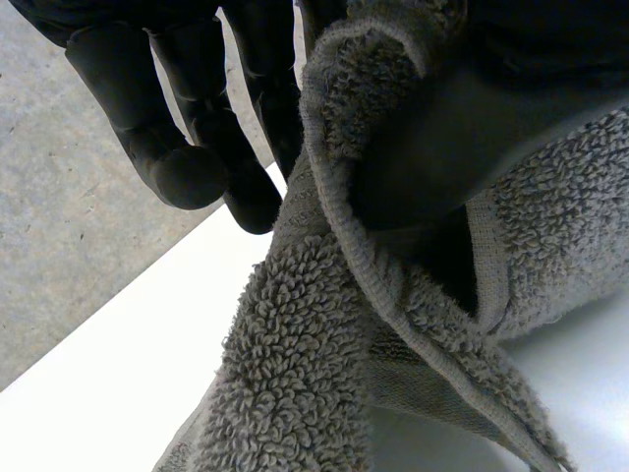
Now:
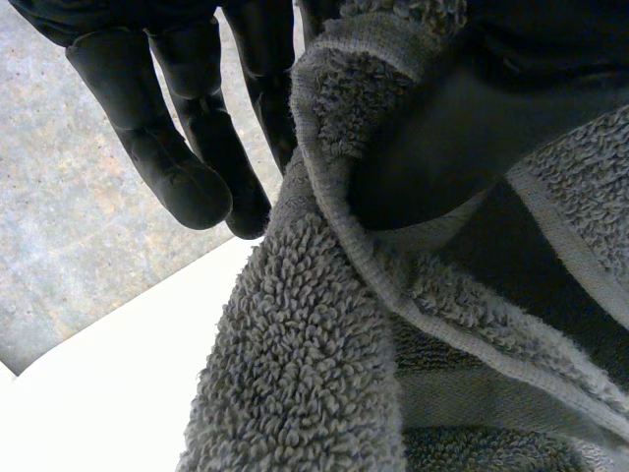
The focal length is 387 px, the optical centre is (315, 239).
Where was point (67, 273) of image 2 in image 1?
out of view
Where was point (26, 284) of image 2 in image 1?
out of view
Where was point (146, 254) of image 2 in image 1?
[48, 306]
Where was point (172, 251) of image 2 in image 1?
[78, 297]
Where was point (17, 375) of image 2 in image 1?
out of view
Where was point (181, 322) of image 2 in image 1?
[90, 373]
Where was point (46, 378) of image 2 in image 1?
out of view
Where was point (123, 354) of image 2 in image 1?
[27, 425]
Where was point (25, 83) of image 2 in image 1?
out of view
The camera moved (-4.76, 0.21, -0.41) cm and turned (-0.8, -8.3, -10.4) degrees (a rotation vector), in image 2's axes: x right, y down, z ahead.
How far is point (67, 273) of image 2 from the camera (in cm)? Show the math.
In image 1: out of view, so can't triangulate
Depth by eye ≈ 58.7 cm
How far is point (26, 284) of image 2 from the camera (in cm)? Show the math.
In image 1: out of view, so can't triangulate
Depth by eye ≈ 57.2 cm
